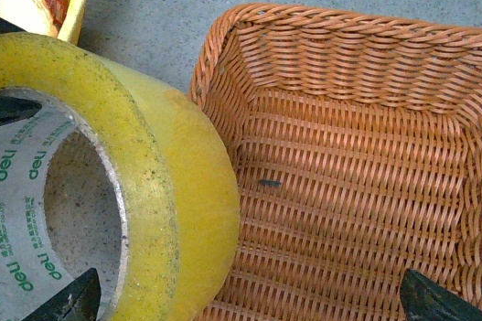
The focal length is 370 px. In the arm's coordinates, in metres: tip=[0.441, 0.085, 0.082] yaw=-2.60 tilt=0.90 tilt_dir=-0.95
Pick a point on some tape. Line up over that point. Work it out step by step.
Tape: at (114, 182)
Where the gripper would land: (246, 313)
Offset right in the picture ≈ -0.032 m
Offset up in the picture ≈ 0.021 m
Picture right, in the arm's axes = (cos(yaw), sin(yaw)) = (cos(-2.60), sin(-2.60)) = (-0.857, -0.516)
Picture up, in the arm's axes = (-sin(yaw), cos(yaw)) = (0.516, -0.857)
Move = offset right · picture right + offset up · picture up = -0.032 · (-0.857, -0.516) + 0.021 · (0.516, -0.857) = (0.038, -0.001) m
New position = tip + move = (0.441, 0.085) + (0.038, -0.001) = (0.479, 0.084) m
Distance to move = √(0.038² + (-0.001)²) = 0.038 m
Lined up to begin with (within 0.02 m)? 0.038 ≥ 0.02, so no
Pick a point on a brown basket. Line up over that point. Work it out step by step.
Brown basket: at (360, 123)
Where the gripper would land: (246, 313)
Offset right in the picture ≈ 0.092 m
Offset up in the picture ≈ 0.141 m
Picture right, in the arm's axes = (cos(yaw), sin(yaw)) = (cos(-2.60), sin(-2.60)) = (-0.857, -0.516)
Picture up, in the arm's axes = (-sin(yaw), cos(yaw)) = (0.516, -0.857)
Move = offset right · picture right + offset up · picture up = 0.092 · (-0.857, -0.516) + 0.141 · (0.516, -0.857) = (-0.006, -0.168) m
New position = tip + move = (0.441, 0.085) + (-0.006, -0.168) = (0.435, -0.083) m
Distance to move = √((-0.006)² + (-0.168)²) = 0.168 m
Lined up to begin with (within 0.02 m)? 0.168 ≥ 0.02, so no
